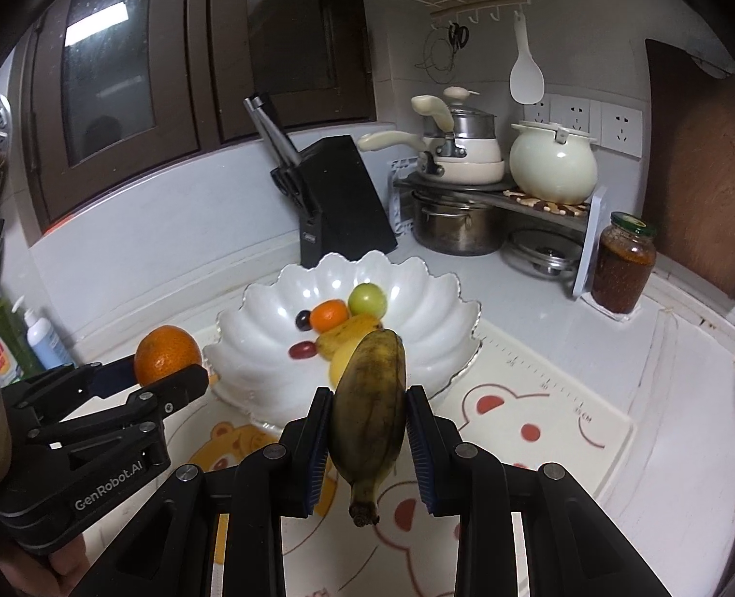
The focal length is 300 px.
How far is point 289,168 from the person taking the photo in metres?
0.399

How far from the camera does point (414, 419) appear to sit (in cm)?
9.4

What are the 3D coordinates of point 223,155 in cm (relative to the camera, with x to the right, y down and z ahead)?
(-24.1, -24.5, 42.2)

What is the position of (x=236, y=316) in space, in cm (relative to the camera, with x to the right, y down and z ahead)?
(-15.7, 2.0, 33.3)

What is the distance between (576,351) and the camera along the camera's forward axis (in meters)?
0.305

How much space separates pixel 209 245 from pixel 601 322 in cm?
65.2

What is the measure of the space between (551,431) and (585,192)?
1.210ft

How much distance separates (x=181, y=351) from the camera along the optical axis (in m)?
0.140

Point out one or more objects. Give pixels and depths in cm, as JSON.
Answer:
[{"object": "brownish banana", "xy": [369, 409], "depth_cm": 9.8}, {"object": "bowl", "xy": [267, 317], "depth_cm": 37.1}, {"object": "orange", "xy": [166, 353], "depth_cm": 13.3}]

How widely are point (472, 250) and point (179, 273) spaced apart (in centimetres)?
53.7

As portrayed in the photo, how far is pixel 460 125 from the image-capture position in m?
0.434

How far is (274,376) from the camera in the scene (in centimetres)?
31.1

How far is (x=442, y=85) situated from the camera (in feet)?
1.687

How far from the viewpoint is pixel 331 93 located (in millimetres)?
535

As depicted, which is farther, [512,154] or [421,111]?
[512,154]

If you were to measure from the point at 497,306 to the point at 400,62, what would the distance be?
1.846 ft

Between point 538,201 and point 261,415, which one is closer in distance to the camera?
point 261,415

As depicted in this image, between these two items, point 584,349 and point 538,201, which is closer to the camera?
point 584,349
